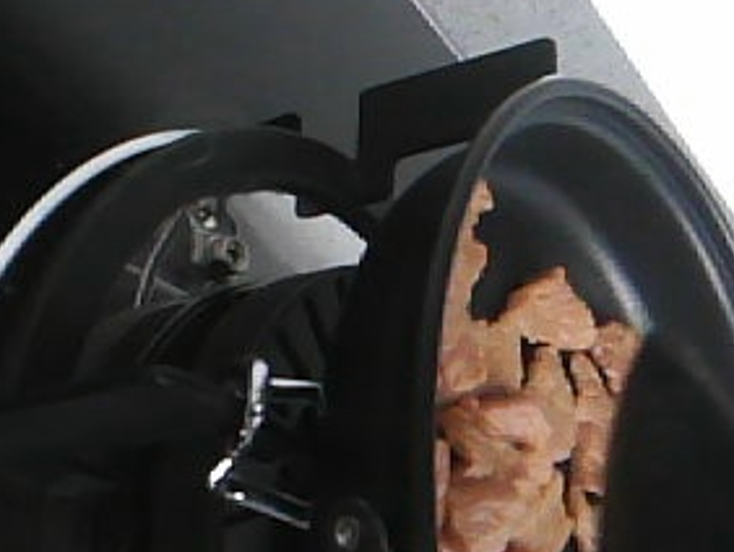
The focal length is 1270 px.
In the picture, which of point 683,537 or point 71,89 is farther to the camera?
point 71,89

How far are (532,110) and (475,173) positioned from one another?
38mm

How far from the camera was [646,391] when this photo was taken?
0.113 m

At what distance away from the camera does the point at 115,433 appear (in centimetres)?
16.4

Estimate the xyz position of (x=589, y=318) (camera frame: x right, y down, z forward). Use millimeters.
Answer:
(46, 9, 268)

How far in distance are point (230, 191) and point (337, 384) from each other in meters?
0.090

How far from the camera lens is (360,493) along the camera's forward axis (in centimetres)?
16.9

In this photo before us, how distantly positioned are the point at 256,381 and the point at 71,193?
8.0 cm

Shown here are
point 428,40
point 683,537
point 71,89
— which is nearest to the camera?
point 683,537

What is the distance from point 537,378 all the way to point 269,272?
68 millimetres

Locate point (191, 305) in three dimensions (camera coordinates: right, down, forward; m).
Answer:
(-0.032, 0.006, 0.235)

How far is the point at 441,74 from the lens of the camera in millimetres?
290

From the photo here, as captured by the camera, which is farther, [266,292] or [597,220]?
[597,220]

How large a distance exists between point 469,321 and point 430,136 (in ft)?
0.241

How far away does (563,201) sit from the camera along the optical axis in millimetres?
264

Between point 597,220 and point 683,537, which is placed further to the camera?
point 597,220

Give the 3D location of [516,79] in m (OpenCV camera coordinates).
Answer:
(0.032, -0.042, 0.271)

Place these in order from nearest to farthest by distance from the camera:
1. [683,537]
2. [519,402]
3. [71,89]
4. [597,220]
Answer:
[683,537], [519,402], [71,89], [597,220]

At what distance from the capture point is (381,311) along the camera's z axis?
0.596 ft

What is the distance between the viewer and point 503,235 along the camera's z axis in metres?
0.247

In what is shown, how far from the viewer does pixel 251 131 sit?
26.8cm

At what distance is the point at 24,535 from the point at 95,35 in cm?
10.8

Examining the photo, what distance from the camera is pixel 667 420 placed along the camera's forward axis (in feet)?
0.358
